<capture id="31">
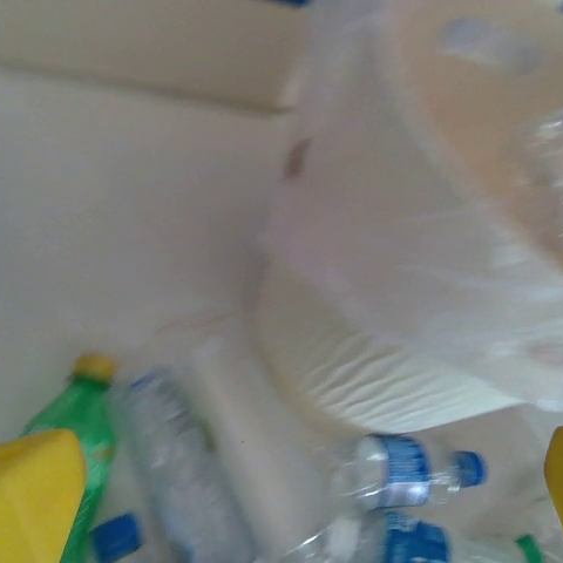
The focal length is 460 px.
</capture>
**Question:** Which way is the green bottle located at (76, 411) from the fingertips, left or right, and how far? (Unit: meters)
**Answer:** 0.161 metres left

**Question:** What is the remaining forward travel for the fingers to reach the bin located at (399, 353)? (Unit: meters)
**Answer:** 0.160 metres

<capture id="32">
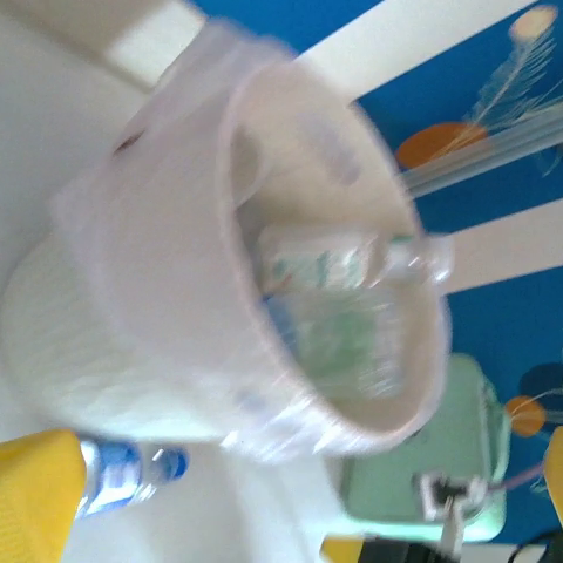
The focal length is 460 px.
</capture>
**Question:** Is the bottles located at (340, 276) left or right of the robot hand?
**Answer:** Right

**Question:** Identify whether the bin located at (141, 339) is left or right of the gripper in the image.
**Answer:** Left

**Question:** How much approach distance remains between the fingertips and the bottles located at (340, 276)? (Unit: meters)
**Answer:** 0.273 metres

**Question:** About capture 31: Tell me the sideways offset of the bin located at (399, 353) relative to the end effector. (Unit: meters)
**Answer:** 0.053 metres right

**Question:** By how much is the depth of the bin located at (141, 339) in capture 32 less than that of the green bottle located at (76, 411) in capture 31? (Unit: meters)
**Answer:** 0.069 metres

